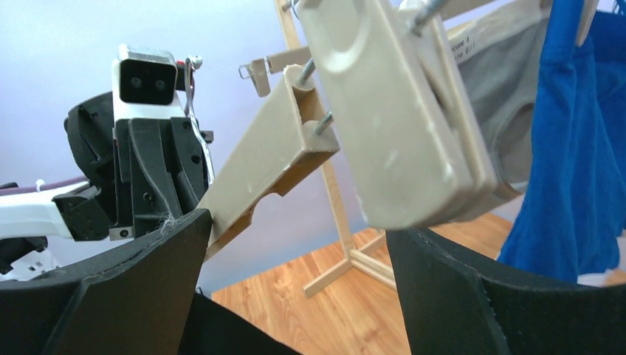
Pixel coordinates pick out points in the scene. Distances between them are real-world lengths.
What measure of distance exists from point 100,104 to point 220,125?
431mm

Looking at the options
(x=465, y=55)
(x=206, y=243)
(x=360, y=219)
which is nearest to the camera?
(x=206, y=243)

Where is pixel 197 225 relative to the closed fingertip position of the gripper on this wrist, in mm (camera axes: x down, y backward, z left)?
(1, 17, 41)

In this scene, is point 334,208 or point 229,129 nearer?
point 334,208

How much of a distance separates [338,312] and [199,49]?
614mm

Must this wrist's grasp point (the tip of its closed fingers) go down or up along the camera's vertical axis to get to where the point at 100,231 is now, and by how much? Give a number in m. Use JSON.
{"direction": "down", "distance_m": 0.039}

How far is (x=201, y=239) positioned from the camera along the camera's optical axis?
138 millimetres

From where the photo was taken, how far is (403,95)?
2.68 inches

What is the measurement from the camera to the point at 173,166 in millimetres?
244

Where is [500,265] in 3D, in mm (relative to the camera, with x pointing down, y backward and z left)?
(24, -83, -50)

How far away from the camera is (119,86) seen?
0.251m

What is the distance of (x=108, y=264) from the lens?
8.3 centimetres

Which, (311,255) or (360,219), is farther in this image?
(360,219)

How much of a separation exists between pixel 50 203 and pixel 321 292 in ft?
1.658

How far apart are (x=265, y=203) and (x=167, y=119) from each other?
56.3 centimetres

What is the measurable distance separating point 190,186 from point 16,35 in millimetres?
651

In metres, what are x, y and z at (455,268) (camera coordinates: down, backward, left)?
(0.023, -0.080, -0.037)

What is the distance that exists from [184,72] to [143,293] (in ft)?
0.727

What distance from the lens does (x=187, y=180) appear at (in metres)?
0.233

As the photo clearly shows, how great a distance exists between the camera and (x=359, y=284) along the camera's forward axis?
2.202ft

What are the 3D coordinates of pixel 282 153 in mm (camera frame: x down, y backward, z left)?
(-7, -106, 9)

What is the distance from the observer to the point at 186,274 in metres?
0.121

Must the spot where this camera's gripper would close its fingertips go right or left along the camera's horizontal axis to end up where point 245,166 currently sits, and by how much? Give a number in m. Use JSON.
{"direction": "left", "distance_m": 0.020}

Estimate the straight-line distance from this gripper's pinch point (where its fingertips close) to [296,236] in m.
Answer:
0.719

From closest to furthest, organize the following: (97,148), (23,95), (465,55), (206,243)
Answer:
(206,243)
(97,148)
(465,55)
(23,95)

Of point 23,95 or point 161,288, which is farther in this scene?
point 23,95

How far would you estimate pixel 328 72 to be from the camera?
0.082m
